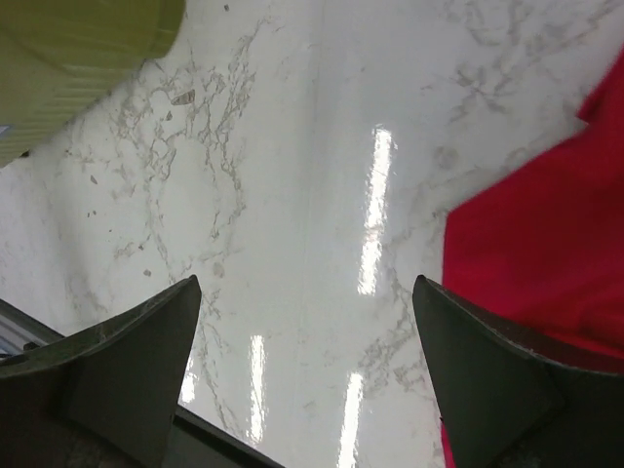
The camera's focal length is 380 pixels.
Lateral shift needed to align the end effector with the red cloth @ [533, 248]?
10.5 centimetres to the right, roughly.
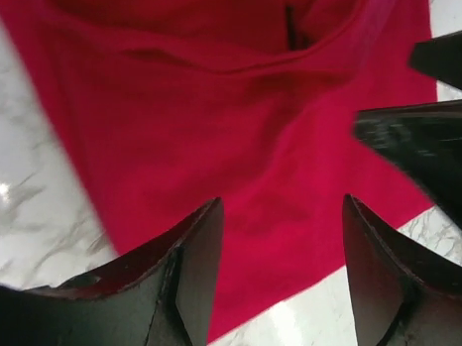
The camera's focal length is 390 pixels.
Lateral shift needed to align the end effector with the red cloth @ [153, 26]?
5.7 centimetres to the left, roughly.
